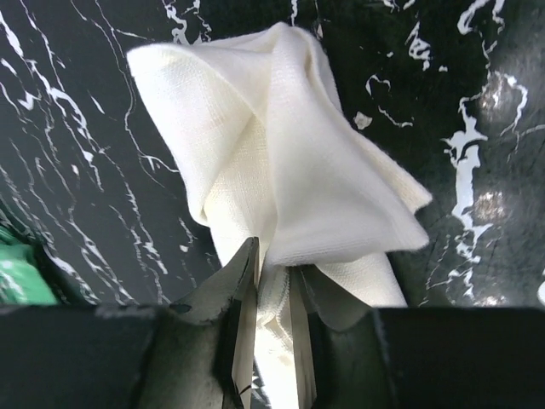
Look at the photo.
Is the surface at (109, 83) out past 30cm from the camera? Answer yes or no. No.
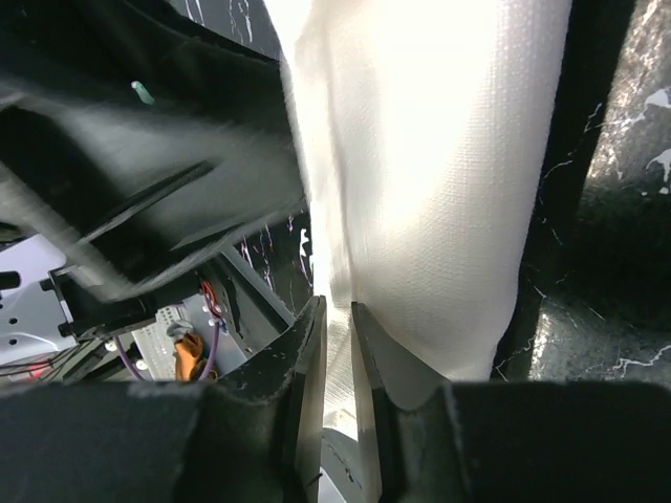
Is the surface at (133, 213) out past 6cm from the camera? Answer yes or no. Yes.
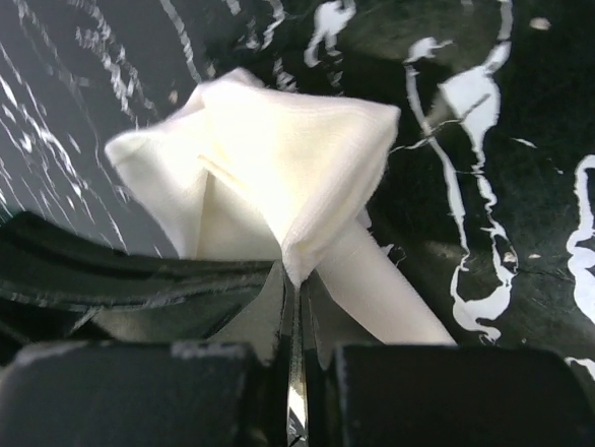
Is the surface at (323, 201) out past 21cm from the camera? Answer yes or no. No.
